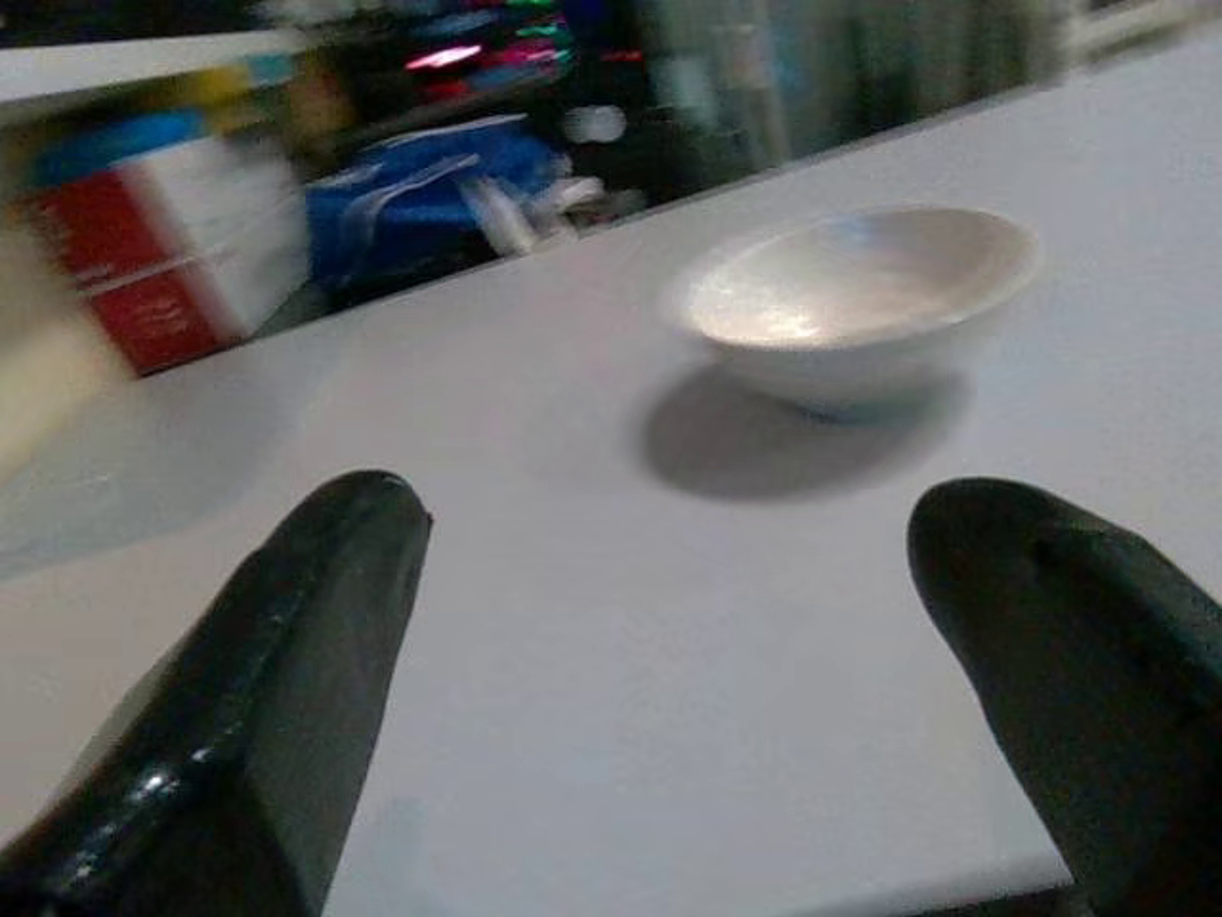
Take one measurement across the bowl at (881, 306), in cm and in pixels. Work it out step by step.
Physical size: about 12.4 cm
Edge pixels: (711, 345), (1033, 272)
Apparent size = sqrt((1033 - 711)^2 + (345 - 272)^2) = 330 px
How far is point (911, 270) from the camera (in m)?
0.373
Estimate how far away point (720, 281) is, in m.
0.384
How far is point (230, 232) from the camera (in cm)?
86.3
